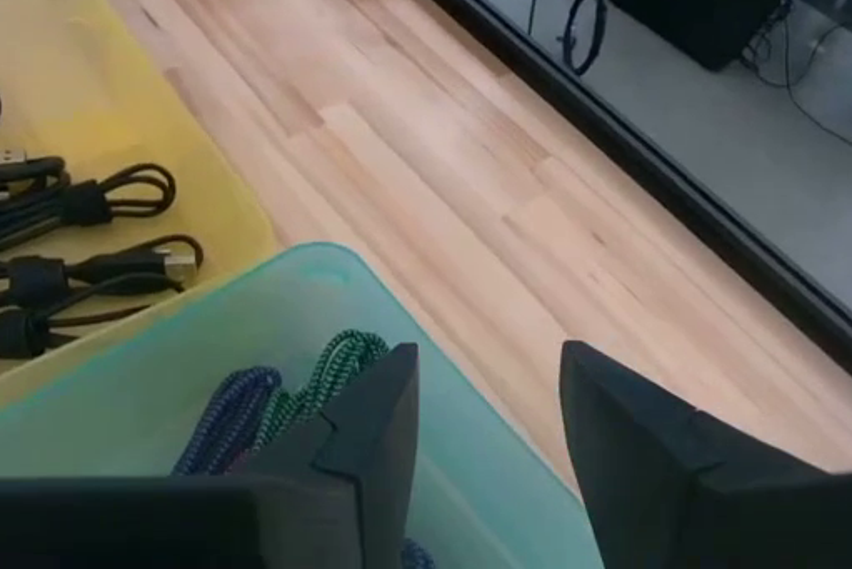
fingertip plane to the yellow tray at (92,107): 20.4 cm.
tool-frame up/down offset to the yellow tray: 3.7 cm up.
the yellow tray offset from gripper (L/R): 19.9 cm to the left.
